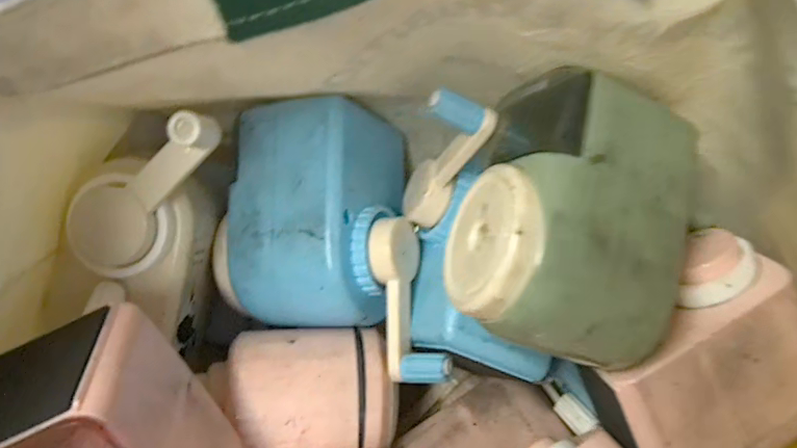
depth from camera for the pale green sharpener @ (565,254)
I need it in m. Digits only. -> 0.223
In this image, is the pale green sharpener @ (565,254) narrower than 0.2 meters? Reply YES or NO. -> YES
